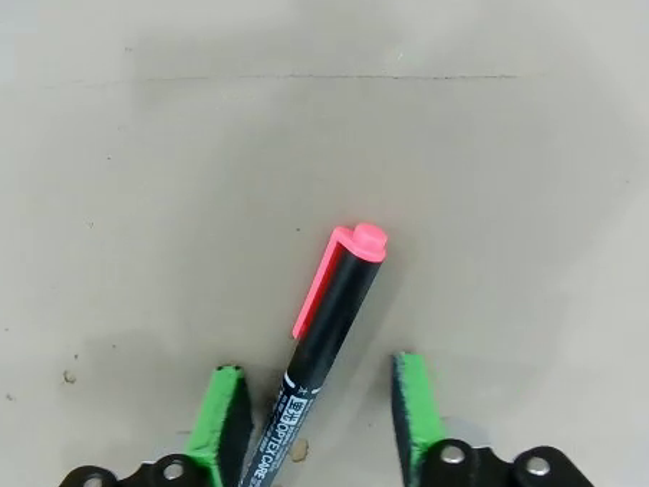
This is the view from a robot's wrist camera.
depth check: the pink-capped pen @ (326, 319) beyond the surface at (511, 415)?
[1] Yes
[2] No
2

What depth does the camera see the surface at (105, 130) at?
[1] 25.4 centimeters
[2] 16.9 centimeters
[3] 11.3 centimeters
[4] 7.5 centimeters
3

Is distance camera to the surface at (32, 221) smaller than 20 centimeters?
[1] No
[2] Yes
2

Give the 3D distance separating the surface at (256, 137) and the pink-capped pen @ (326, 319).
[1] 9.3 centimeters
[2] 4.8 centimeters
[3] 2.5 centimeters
2

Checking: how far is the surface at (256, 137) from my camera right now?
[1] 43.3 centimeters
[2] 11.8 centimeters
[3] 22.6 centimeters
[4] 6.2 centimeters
2

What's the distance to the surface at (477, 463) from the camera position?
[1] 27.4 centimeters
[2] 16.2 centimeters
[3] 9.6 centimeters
3

